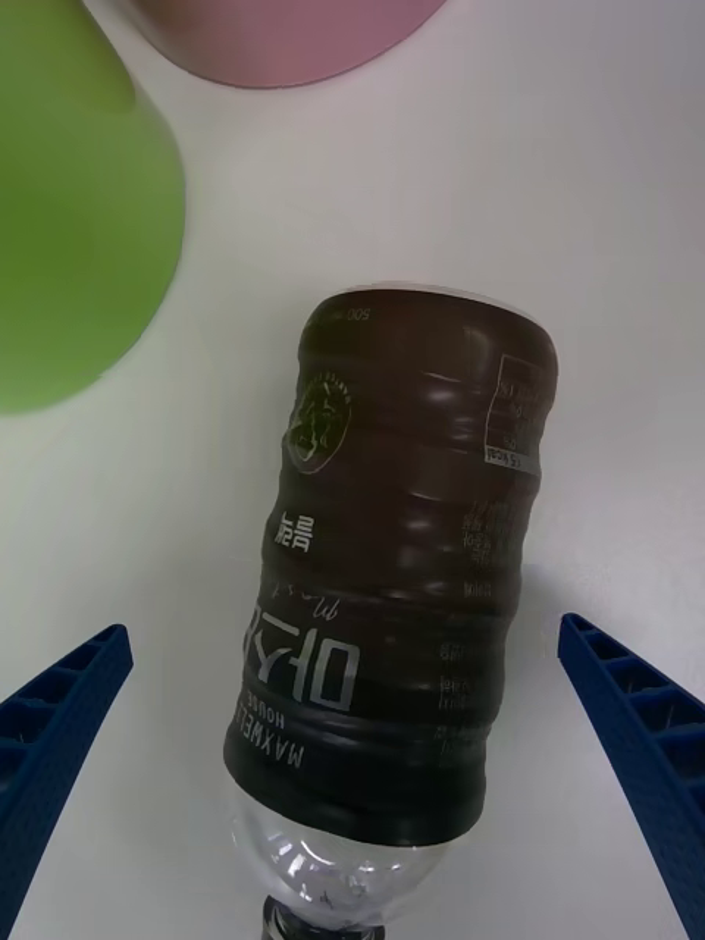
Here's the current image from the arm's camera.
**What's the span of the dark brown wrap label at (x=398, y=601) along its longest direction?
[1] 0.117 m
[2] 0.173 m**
1

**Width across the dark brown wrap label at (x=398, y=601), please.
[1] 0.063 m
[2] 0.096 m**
1

